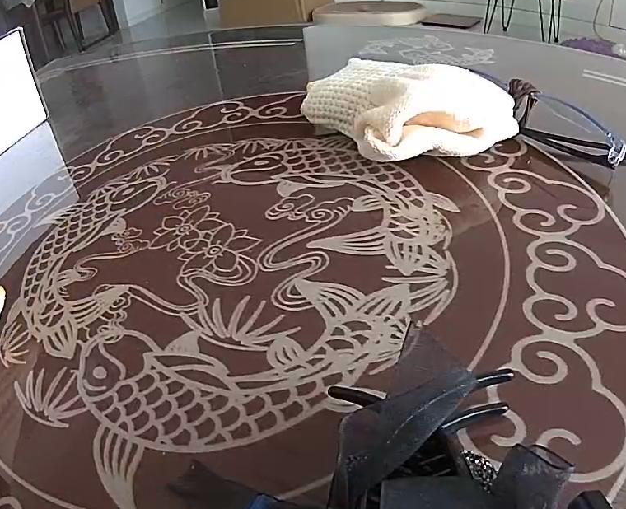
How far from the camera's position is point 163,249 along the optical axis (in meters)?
0.22

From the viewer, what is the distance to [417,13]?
2.42 metres

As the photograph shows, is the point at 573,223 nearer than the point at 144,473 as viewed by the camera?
No

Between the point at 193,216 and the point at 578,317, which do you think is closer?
the point at 578,317

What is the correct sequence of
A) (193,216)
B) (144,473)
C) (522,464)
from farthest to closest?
1. (193,216)
2. (144,473)
3. (522,464)

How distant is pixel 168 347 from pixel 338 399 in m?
0.07

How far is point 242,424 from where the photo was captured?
0.14 meters

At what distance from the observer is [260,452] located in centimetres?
13.4

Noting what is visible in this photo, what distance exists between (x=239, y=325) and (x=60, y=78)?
61.1 centimetres

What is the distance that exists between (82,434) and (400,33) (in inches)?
16.90

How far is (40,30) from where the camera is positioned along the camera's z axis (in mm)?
3772

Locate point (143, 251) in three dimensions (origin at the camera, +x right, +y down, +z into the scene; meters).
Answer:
(-0.077, -0.004, 0.222)

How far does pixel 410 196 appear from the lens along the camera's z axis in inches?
8.67

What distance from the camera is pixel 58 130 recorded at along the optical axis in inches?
16.16

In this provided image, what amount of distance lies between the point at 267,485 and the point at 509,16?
263.7cm

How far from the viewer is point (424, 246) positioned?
191 millimetres

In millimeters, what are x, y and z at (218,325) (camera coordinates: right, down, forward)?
(-33, 24, 176)

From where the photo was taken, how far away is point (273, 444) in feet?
0.44

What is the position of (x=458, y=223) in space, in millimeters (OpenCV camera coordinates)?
(58, -13, 200)

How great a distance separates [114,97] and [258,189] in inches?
11.04

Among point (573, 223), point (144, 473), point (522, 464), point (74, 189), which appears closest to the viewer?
point (522, 464)

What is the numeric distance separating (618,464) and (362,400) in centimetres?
7.5

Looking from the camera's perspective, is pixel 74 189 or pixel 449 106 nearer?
pixel 449 106
